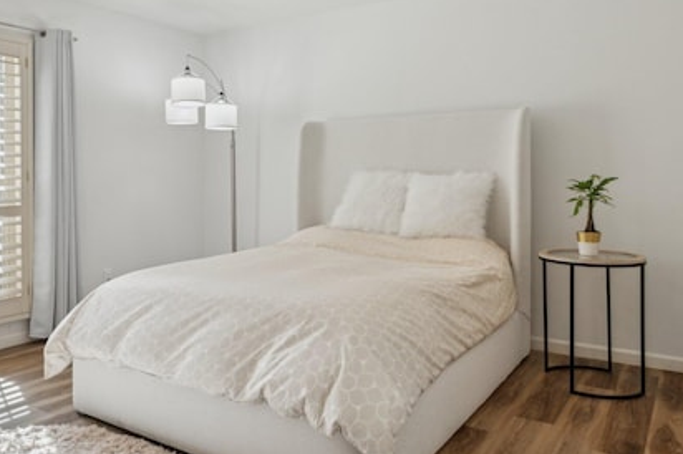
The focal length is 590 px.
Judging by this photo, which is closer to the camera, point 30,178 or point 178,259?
point 30,178

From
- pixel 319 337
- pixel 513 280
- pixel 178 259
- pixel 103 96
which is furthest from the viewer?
pixel 178 259

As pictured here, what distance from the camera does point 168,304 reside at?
2.45m

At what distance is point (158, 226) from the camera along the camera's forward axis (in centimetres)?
489

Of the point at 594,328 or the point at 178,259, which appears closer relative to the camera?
the point at 594,328

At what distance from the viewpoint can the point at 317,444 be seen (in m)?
2.02

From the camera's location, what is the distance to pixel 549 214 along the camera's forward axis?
3842mm

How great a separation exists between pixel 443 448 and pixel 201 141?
364cm

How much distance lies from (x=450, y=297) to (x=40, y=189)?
2.81 m

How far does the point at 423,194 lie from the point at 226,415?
2.02m

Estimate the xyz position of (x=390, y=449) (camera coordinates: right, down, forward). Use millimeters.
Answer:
(143, 678, 1888)

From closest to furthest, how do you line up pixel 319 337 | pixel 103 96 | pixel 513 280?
1. pixel 319 337
2. pixel 513 280
3. pixel 103 96

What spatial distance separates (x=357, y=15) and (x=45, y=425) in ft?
11.2

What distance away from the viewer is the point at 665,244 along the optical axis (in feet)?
11.6

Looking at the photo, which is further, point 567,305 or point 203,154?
point 203,154

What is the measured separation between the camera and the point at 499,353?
3242 millimetres

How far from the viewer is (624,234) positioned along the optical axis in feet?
12.0

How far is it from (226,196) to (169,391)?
2999 millimetres

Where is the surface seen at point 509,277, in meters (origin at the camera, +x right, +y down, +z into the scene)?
(0.94, 0.28, 3.47)

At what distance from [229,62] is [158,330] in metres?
3.30

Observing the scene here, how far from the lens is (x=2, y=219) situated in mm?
3693

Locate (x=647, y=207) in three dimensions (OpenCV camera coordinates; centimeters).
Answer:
(174, -12, 358)

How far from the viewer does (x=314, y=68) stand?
4.66 metres
